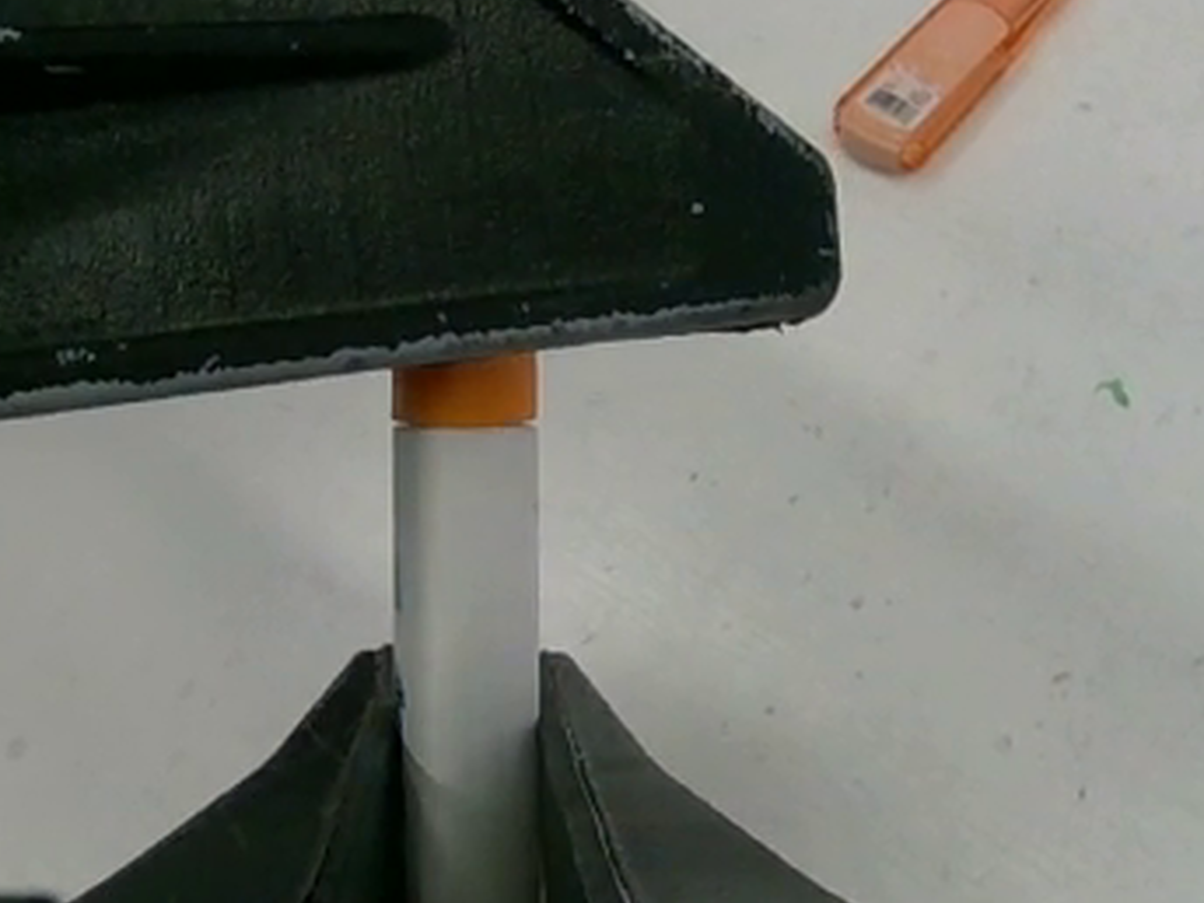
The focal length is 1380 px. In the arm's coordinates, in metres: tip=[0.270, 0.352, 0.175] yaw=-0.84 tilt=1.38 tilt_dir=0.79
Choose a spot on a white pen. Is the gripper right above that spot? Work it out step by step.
White pen: pixel (467, 537)
Spot straight below the gripper: (463, 635)
Gap right in the image ≈ 0.011 m
Gap up in the image ≈ -0.004 m
Image right, in the arm's axes = (cos(yaw), sin(yaw)) = (cos(-0.84), sin(-0.84)) = (0.667, -0.745)
Image up, in the arm's axes = (-sin(yaw), cos(yaw)) = (0.745, 0.667)
Move = gap right * image right + gap up * image up = 0.011 * (0.667, -0.745) + (-0.004) * (0.745, 0.667) = (0.004, -0.011) m
Target = tip + move = (0.270, 0.352) + (0.004, -0.011) = (0.274, 0.341) m
Length of the move = sqrt(0.004^2 + (-0.011)^2) = 0.012 m
Lined up (within 0.02 m)? 0.012 < 0.02, so yes
